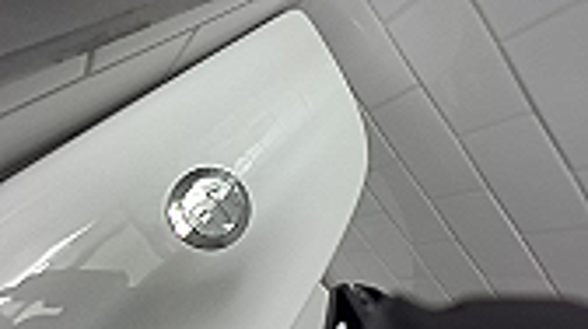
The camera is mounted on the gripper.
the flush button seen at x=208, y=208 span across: 6 cm
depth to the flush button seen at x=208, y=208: 22 cm
